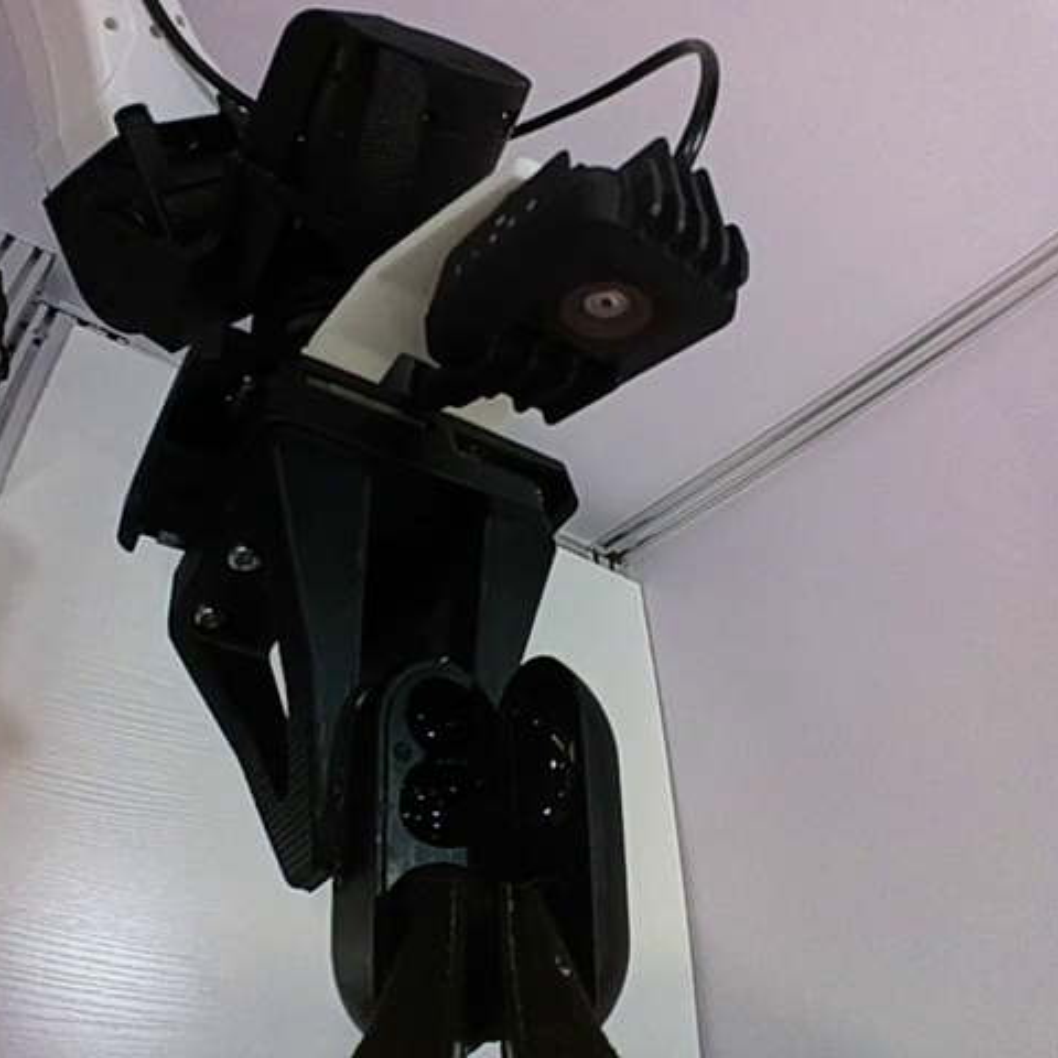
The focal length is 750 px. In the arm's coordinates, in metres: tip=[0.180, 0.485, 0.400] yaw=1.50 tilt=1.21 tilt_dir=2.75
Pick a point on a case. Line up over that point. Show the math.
Case: pixel (426, 772)
Where the gripper would land: (41, 957)
Offset right in the image ≈ -0.002 m
Offset up in the image ≈ 0.024 m
Image right, in the arm's axes = (cos(yaw), sin(yaw)) = (cos(1.50), sin(1.50)) = (0.071, 0.997)
Image up, in the arm's axes = (-sin(yaw), cos(yaw)) = (-0.997, 0.071)
Move = offset right × image right + offset up × image up = -0.002 × (0.071, 0.997) + 0.024 × (-0.997, 0.071) = (-0.024, 0.000) m
New position = tip + move = (0.180, 0.485) + (-0.024, 0.000) = (0.156, 0.485) m
Distance to move = √((-0.024)² + 0.000²) = 0.024 m
Already lined up (within 0.02 m)? 0.024 ≥ 0.02, so no
